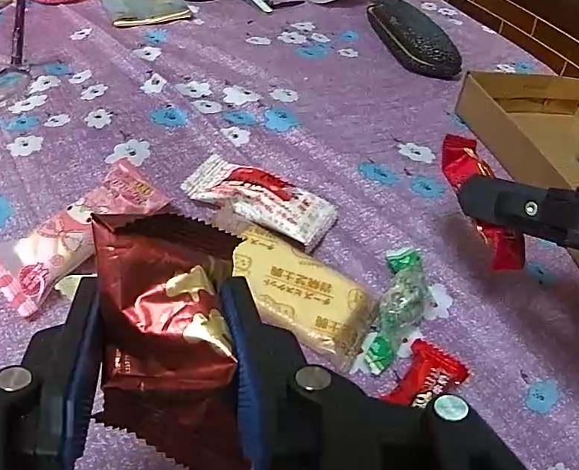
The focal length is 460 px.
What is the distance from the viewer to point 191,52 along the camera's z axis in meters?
0.350

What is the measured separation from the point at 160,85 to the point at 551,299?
0.951ft

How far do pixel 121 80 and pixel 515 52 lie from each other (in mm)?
475

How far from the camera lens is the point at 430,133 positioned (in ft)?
1.087

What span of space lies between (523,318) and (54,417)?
229 millimetres

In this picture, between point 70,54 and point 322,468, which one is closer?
point 322,468

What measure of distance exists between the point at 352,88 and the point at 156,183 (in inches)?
7.51

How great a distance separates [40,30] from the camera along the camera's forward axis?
354 millimetres

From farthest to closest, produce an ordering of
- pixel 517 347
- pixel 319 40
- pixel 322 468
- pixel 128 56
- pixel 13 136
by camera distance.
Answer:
pixel 319 40 → pixel 128 56 → pixel 13 136 → pixel 517 347 → pixel 322 468

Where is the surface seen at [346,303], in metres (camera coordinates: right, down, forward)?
(0.026, 0.030, 0.200)

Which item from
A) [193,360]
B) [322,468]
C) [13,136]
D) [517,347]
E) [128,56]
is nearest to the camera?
[322,468]

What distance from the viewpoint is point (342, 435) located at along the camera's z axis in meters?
0.073

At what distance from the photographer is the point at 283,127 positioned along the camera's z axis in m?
0.292

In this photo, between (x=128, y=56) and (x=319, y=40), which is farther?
(x=319, y=40)

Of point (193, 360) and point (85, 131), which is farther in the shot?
point (85, 131)

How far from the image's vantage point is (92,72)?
307 millimetres

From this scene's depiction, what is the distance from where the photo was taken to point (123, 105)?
0.917ft

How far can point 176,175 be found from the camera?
24.5cm

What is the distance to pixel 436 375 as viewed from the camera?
7.02 inches

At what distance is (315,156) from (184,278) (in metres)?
0.189

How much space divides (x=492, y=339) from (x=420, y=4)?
1.672 ft

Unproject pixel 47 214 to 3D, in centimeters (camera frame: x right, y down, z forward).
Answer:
(-12.0, -0.9, 20.8)

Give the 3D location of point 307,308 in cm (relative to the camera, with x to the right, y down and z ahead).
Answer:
(0.9, 3.1, 19.5)
